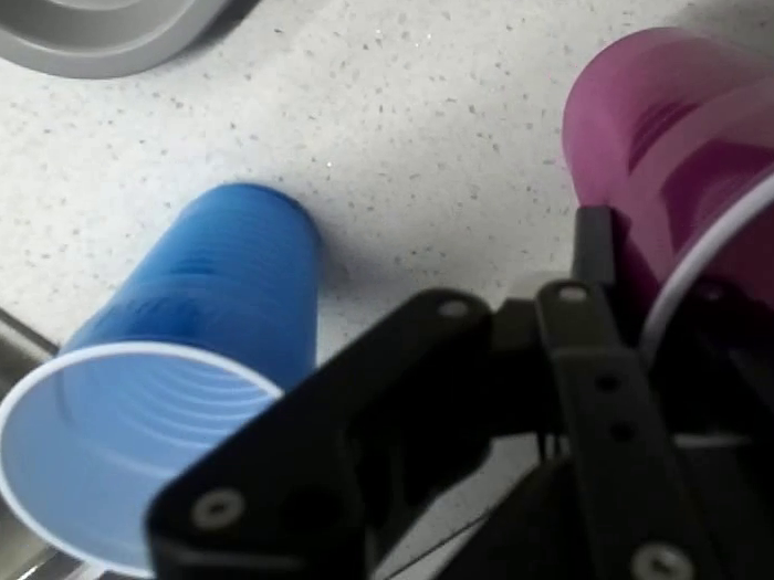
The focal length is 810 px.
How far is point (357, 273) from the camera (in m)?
0.33
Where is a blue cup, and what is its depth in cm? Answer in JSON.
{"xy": [195, 346], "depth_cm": 20.6}
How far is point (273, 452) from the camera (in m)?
0.10
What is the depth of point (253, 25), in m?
0.28
